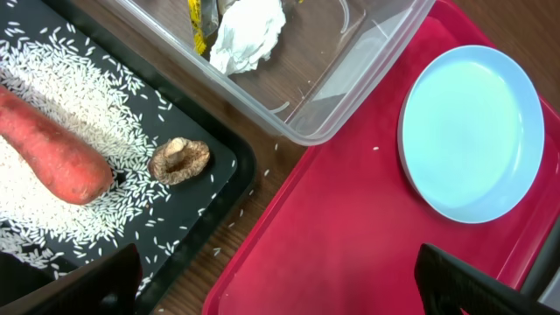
In the gripper's frame, the tissue at (254, 21) sits relative to its pointing line, up or down, at 7.1 centimetres up.
Horizontally, the black tray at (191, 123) is offset from the gripper to the left.
The lateral offset of the tissue at (254, 21) from the gripper fingertips is 2.1 centimetres to the left.
To center on the pale blue plate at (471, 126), the arm must translate right.
